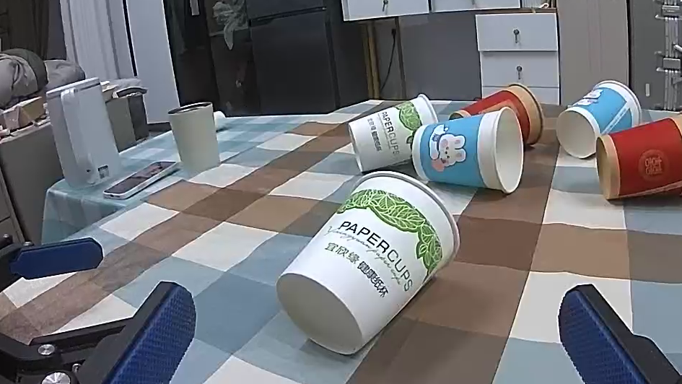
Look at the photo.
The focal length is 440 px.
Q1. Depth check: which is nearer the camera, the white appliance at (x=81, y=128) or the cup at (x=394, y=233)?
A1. cup

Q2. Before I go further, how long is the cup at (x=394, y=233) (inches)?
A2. 4

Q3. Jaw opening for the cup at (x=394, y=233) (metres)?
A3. 0.06

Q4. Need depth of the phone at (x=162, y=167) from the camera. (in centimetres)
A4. 86

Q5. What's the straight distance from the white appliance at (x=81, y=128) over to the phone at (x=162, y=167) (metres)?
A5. 0.20

